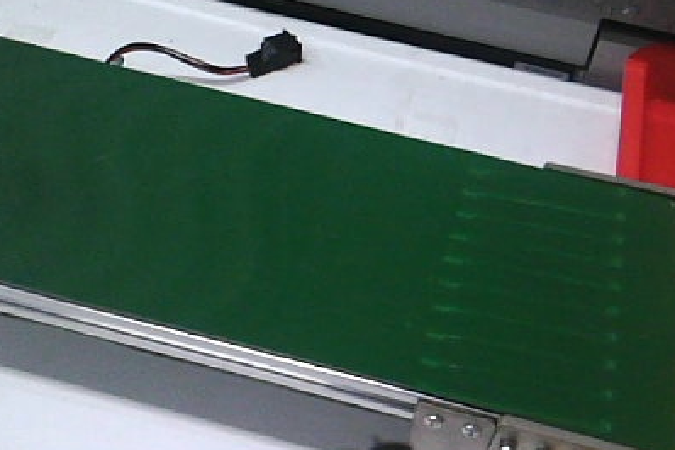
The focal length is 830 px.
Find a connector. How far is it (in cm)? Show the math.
Position in the image: (278, 50)
Endpoints: (247, 63), (298, 43)
Apparent size = sqrt((298 - 247)^2 + (63 - 43)^2) = 55 px
Physical size: about 3.7 cm
Depth = focal length * physical size / apparent size = 830 * 3.7 / 55 = 55.8 cm
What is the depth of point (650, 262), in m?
0.391
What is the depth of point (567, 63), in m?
0.592
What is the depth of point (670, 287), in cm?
38.3
